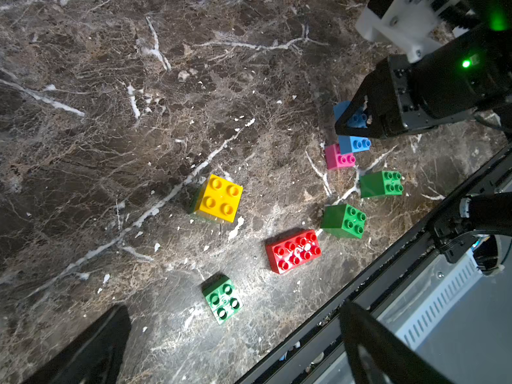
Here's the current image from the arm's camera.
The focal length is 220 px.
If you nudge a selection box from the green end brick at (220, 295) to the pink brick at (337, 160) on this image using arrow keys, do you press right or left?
right
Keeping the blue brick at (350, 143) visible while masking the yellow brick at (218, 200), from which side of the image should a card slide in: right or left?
left
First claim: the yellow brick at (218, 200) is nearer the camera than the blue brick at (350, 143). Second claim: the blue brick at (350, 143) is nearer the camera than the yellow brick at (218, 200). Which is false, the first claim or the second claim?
the second claim
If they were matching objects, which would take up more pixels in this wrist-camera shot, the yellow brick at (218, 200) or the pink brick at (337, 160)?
the yellow brick
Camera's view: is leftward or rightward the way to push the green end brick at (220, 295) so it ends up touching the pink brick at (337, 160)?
rightward
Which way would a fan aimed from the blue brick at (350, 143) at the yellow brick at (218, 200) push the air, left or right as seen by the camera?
left
